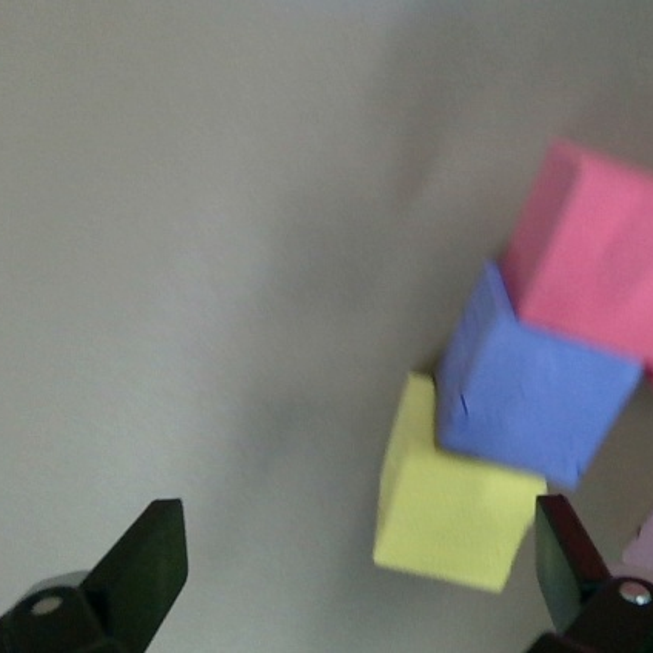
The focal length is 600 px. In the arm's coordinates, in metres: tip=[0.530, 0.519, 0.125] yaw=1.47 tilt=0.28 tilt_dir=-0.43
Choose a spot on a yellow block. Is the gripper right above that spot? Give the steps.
Yellow block: at (453, 513)
Going straight down, the gripper lands at: (399, 312)
Error right in the image ≈ 0.027 m
Error up in the image ≈ -0.057 m
Image right, in the arm's axes = (cos(yaw), sin(yaw)) = (cos(1.47), sin(1.47)) = (0.101, 0.995)
Image up, in the arm's axes = (-sin(yaw), cos(yaw)) = (-0.995, 0.101)
Move = error right × image right + error up × image up = 0.027 × (0.101, 0.995) + (-0.057) × (-0.995, 0.101) = (0.059, 0.021) m
Target = tip + move = (0.530, 0.519) + (0.059, 0.021) = (0.589, 0.540) m
Distance to move = √(0.059² + 0.021²) = 0.063 m
Lined up (within 0.02 m)? 0.063 ≥ 0.02, so no
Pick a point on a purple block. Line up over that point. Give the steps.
Purple block: at (532, 398)
Going straight down, the gripper lands at: (399, 312)
Error right in the image ≈ 0.055 m
Error up in the image ≈ -0.005 m
Image right, in the arm's axes = (cos(yaw), sin(yaw)) = (cos(1.47), sin(1.47)) = (0.101, 0.995)
Image up, in the arm's axes = (-sin(yaw), cos(yaw)) = (-0.995, 0.101)
Move = error right × image right + error up × image up = 0.055 × (0.101, 0.995) + (-0.005) × (-0.995, 0.101) = (0.011, 0.054) m
Target = tip + move = (0.530, 0.519) + (0.011, 0.054) = (0.541, 0.573) m
Distance to move = √(0.011² + 0.054²) = 0.055 m
Already lined up (within 0.02 m)? 0.055 ≥ 0.02, so no
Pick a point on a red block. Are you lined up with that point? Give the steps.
Red block: at (618, 253)
Going straight down, the gripper lands at: (399, 312)
Error right in the image ≈ 0.079 m
Error up in the image ≈ 0.052 m
Image right, in the arm's axes = (cos(yaw), sin(yaw)) = (cos(1.47), sin(1.47)) = (0.101, 0.995)
Image up, in the arm's axes = (-sin(yaw), cos(yaw)) = (-0.995, 0.101)
Move = error right × image right + error up × image up = 0.079 × (0.101, 0.995) + 0.052 × (-0.995, 0.101) = (-0.044, 0.084) m
Target = tip + move = (0.530, 0.519) + (-0.044, 0.084) = (0.486, 0.603) m
Distance to move = √((-0.044)² + 0.084²) = 0.095 m
Lined up (within 0.02 m)? 0.095 ≥ 0.02, so no
